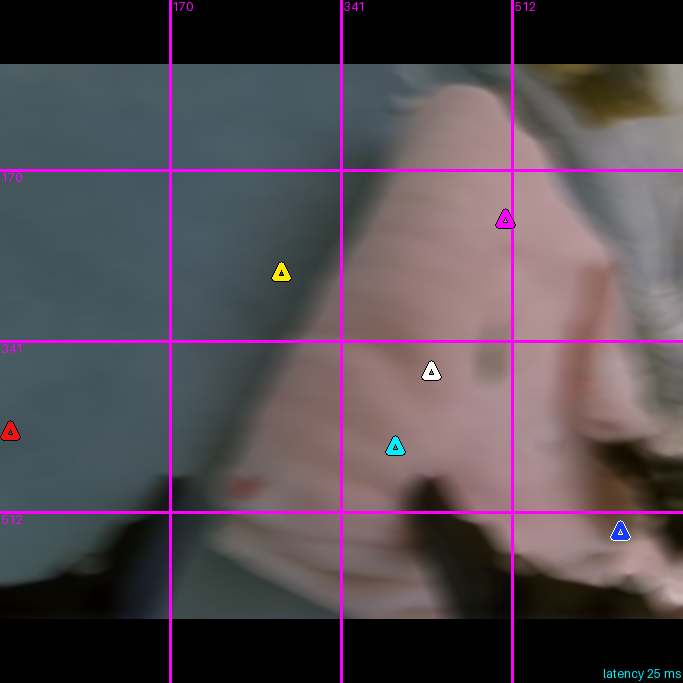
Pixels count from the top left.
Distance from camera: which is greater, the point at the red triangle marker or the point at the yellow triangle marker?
point at the yellow triangle marker
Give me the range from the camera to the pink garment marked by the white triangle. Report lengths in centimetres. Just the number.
12.2
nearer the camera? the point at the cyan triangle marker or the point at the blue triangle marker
point at the cyan triangle marker
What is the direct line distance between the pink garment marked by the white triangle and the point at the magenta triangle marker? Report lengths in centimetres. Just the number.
7.8
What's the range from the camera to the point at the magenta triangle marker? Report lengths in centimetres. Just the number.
15.3
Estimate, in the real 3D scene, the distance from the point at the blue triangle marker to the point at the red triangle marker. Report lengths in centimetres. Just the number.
28.0
